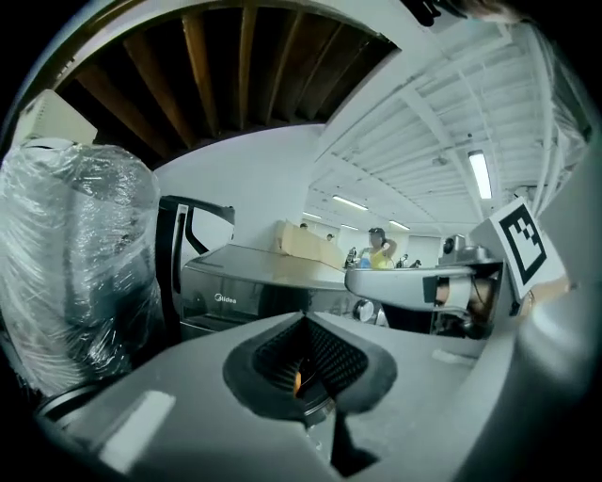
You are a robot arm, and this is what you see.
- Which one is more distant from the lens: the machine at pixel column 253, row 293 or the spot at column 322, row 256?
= spot at column 322, row 256
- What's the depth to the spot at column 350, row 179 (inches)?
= 108.6
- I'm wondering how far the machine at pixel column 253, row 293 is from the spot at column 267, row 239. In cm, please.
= 117.0
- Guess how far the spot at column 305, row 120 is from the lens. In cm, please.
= 133.1
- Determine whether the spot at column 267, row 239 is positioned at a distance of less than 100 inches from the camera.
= yes
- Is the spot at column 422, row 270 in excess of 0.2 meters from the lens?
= no
